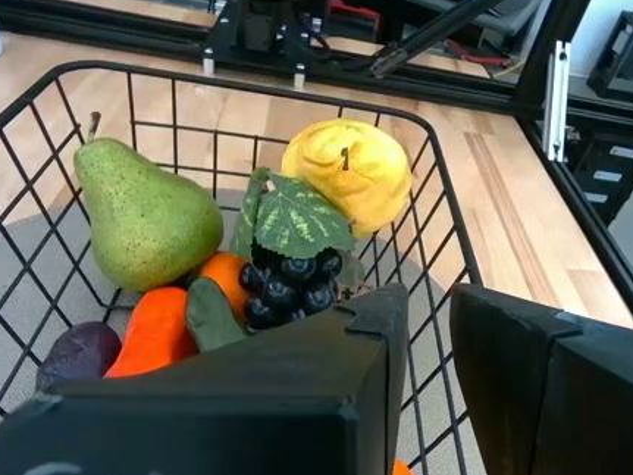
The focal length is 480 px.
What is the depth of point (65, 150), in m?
0.406
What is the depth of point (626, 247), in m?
1.956
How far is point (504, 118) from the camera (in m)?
0.660
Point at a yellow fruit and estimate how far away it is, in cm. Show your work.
Pixel: (342, 155)
Edges: (305, 128), (400, 209)
Size in the image = √((400 - 305)² + (209 - 128)²) = 125 px
True size ≈ 7.2 cm
Depth = focal length · true size / size in the image = 480 · 7.2 / 125 = 27.6 cm
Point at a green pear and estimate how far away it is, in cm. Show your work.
Pixel: (156, 222)
Edges: (89, 221), (210, 195)
Size in the image = √((210 - 89)² + (221 - 195)²) = 124 px
True size ≈ 6.5 cm
Depth = focal length · true size / size in the image = 480 · 6.5 / 124 = 25.2 cm
